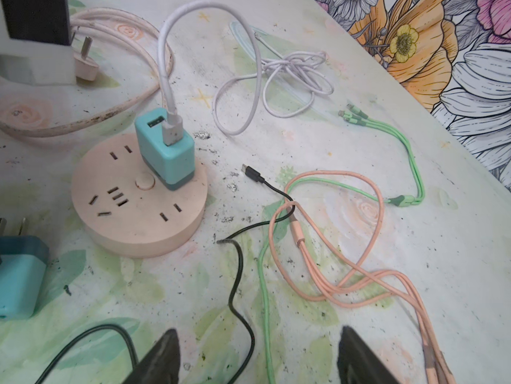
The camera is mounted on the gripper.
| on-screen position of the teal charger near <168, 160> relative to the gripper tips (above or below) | above |
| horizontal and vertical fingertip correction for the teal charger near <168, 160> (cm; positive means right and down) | [-6, -3] |
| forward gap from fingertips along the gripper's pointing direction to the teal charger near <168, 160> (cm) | 10 |
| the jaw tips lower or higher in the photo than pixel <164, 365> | higher |
